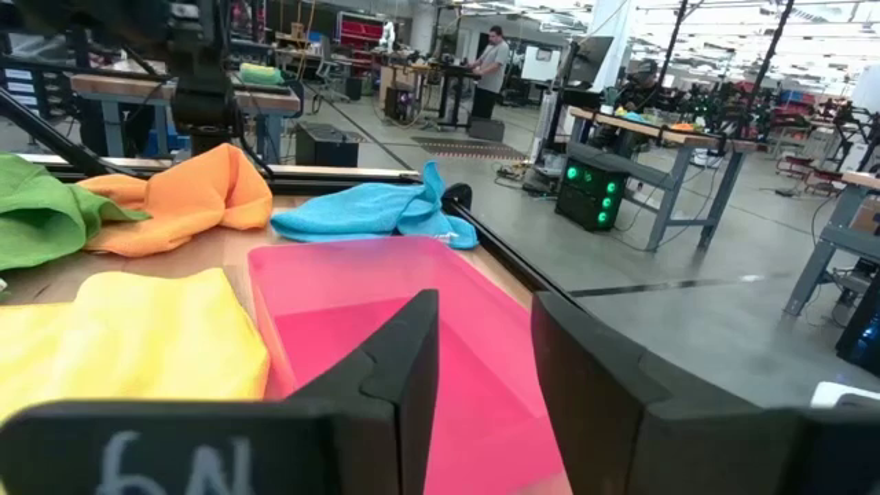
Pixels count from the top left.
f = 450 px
(1) vertical offset, wrist-cam image, gripper line to the yellow towel seen at (x=154, y=337)
Solution: In tool coordinates, the vertical delta from the gripper's pointing axis to the yellow towel seen at (x=154, y=337) is 137 mm down.
(2) need to line the fingers up with the yellow towel seen at (x=154, y=337), which way, left or right?
Solution: To center on the yellow towel seen at (x=154, y=337), the arm must translate left.
(3) How much reach is still needed along the approach axis to get level with the yellow towel seen at (x=154, y=337)?
Solution: The remaining forward travel before the fingers are even with the yellow towel seen at (x=154, y=337) is 210 mm.
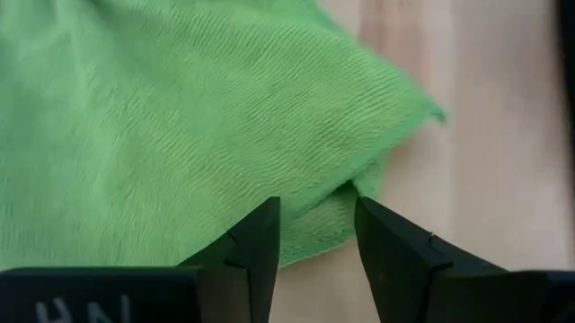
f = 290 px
(4) vertical offset, wrist-cam image, gripper line to the green towel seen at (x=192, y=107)
Solution: In tool coordinates, the vertical delta from the gripper's pointing axis to the green towel is 34 mm up.
(5) need to line the fingers up with the green towel, which way, left or right?
Solution: To center on the green towel, the arm must translate left.
(6) How much reach is still needed along the approach axis to get level with the green towel?
Solution: The remaining forward travel before the fingers are even with the green towel is 42 mm.
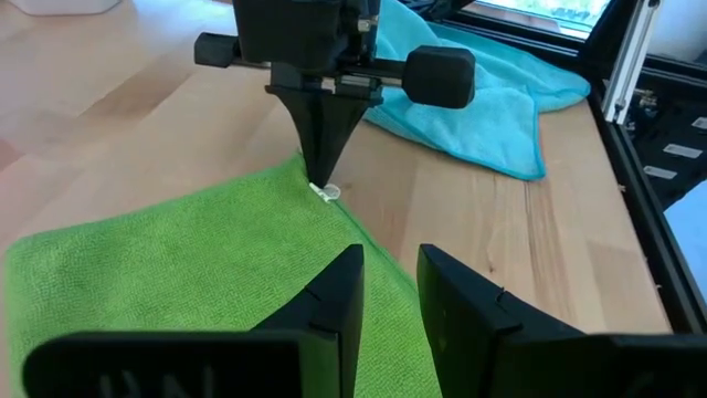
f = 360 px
(7) need to line the fingers up with the green towel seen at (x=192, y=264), which way, left or right?
Solution: To center on the green towel, the arm must translate left.
(8) How much reach is still needed along the approach axis to get level with the green towel?
Solution: The remaining forward travel before the fingers are even with the green towel is 97 mm.
